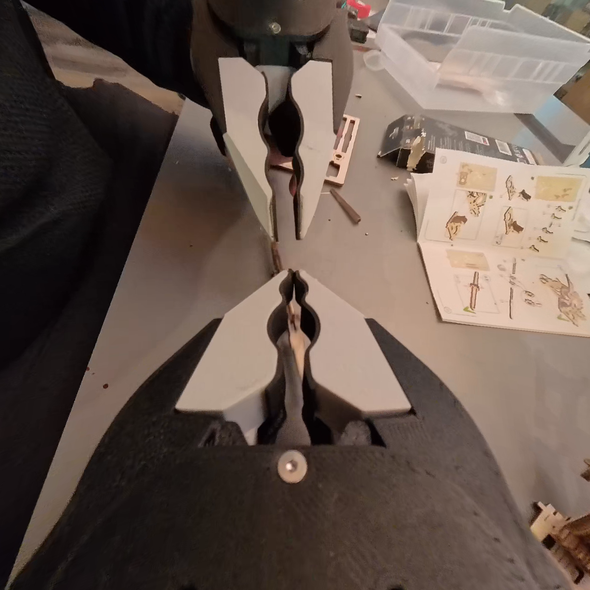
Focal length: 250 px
Seen from the camera, the dark box at (448, 139) lies at a depth of 314 mm.
From the lens, the dark stick at (347, 208) is about 255 mm away.
The wooden parts sheet at (345, 150) lies at roughly 316 mm from the camera.
The real-world distance between the dark stick at (347, 208) and the thin wooden pin at (276, 258) is approximately 102 mm.
Measured from the camera, the open instruction booklet at (510, 238) is 255 mm away.
The straight-line distance between the dark box at (448, 139) and the wooden parts sheet at (345, 150) is 131 mm.
Weighing the spot at pixel (212, 220) against the spot at pixel (14, 54) for camera distance, the nearer is the spot at pixel (14, 54).
